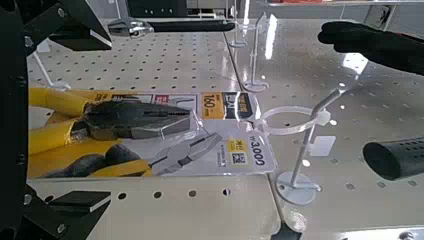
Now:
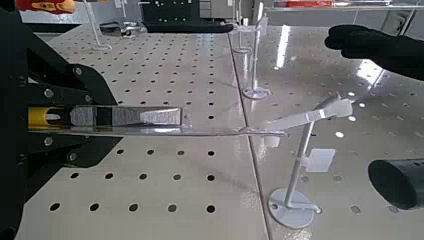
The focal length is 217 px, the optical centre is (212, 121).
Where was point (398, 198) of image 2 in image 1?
[387, 172]
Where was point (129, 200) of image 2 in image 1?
[152, 188]
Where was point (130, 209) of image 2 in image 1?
[155, 196]
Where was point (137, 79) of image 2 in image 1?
[140, 76]
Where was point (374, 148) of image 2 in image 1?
[364, 133]
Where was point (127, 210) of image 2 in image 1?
[152, 197]
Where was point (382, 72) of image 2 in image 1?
[368, 63]
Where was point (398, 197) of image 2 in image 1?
[387, 171]
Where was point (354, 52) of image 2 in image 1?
[345, 47]
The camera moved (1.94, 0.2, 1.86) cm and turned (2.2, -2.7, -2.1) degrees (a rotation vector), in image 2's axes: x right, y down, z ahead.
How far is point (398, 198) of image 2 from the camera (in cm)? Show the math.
In image 1: (387, 172)
Lens distortion: small
With the camera's turn undone = (387, 172) rotated by (-2.2, 2.7, 2.1) degrees = (404, 190)
Parallax in y = 190 - 198 = -8 px, too small to triangulate
Estimated depth ~ 9.6 cm
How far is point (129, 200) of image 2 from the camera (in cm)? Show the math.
In image 1: (152, 188)
Lens distortion: small
With the camera's turn undone = (152, 188) rotated by (-2.2, 2.7, 2.1) degrees = (160, 194)
Parallax in x = 160 - 129 = 31 px
Pixels from centre = 160 - 212 = -52 px
Depth = (focal length * move right - pixels from centre * move ahead) / parallax = (217 * 1.94 - (-52) * 1.86) / 31 = (420.98 - (-96.72)) / 31 = 517.7 / 31 = 16.7 cm
